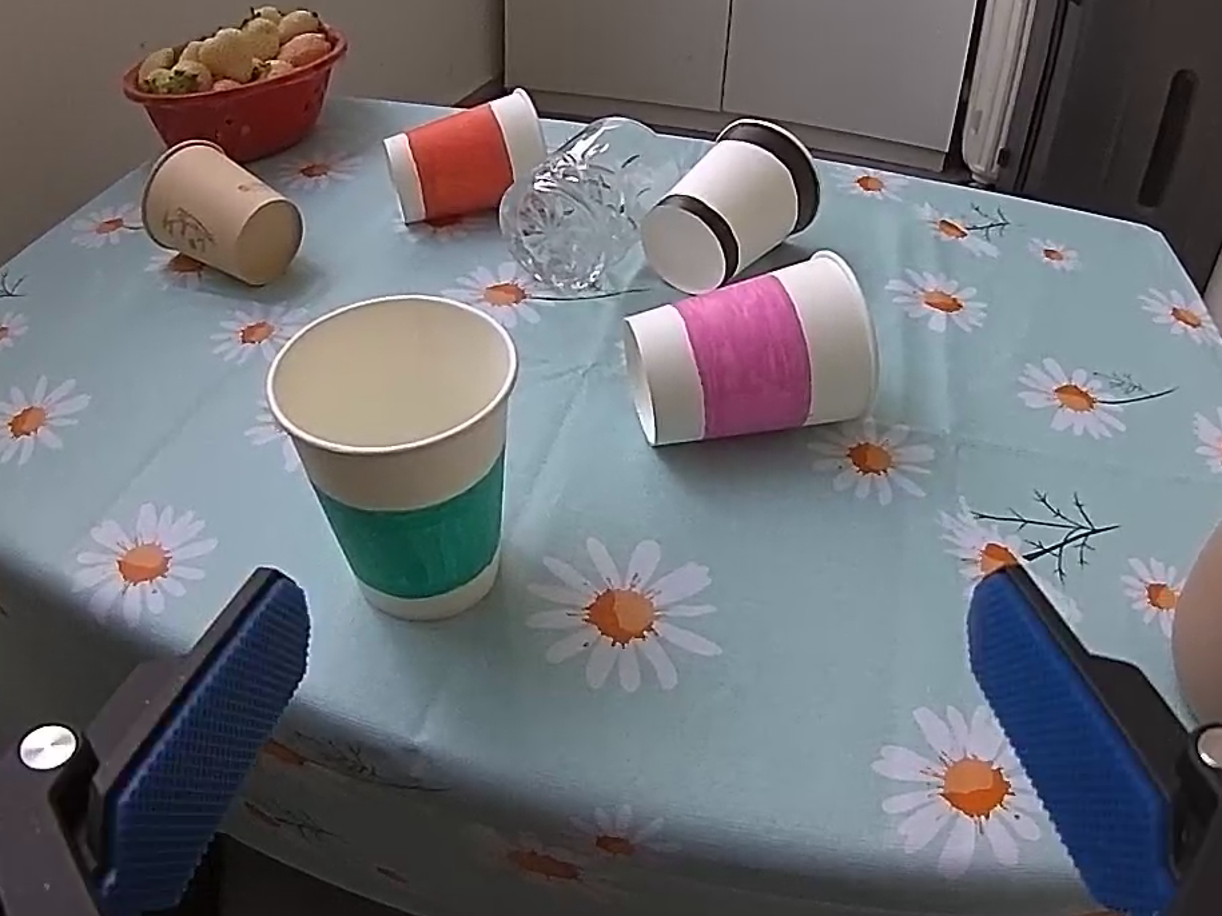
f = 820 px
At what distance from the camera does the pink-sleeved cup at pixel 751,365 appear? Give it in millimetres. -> 316 mm.
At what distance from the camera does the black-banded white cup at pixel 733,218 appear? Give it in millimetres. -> 422 mm.
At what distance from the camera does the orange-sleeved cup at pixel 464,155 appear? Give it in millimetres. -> 473 mm.
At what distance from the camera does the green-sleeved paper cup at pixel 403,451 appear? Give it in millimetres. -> 212 mm.
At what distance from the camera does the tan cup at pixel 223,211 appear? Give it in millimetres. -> 408 mm.
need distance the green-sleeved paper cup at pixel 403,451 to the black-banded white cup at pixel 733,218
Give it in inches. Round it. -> 10 in.
